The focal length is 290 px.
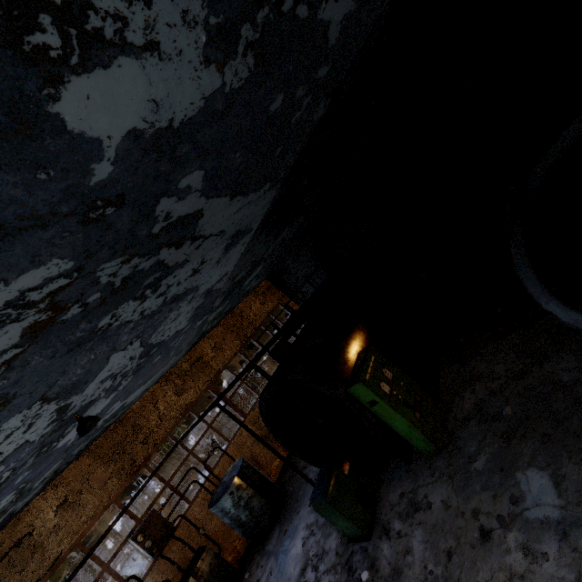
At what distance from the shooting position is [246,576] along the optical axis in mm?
9531

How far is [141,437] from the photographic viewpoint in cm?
1148

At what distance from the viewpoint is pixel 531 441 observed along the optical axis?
5.07 meters

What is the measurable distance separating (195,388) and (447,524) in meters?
11.2

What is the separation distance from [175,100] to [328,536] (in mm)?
9860

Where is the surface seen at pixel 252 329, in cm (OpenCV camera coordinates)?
(-235, 235, 1767)

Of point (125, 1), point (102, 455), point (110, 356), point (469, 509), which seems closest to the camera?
point (125, 1)

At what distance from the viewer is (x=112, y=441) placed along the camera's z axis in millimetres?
10945

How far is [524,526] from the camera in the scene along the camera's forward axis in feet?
14.2

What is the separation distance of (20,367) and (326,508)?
6.57 meters

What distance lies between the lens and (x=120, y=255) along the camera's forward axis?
3822 millimetres

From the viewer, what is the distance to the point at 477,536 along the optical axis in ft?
15.6

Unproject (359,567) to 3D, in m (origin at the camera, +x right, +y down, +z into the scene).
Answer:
(1.46, 5.90, 6.20)

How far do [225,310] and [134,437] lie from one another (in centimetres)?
677

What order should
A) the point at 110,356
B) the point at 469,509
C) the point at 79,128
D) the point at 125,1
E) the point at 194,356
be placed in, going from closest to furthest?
the point at 125,1 → the point at 79,128 → the point at 469,509 → the point at 110,356 → the point at 194,356

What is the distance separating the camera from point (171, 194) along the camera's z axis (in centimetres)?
381

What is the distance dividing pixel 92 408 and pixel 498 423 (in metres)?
9.48

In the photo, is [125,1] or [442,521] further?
[442,521]

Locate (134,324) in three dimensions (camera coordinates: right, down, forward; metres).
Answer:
(-3.18, 0.67, 5.89)

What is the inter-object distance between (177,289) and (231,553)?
10512 millimetres

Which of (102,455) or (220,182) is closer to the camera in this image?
(220,182)

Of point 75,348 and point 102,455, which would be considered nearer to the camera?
point 75,348

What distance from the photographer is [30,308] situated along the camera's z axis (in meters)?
3.11
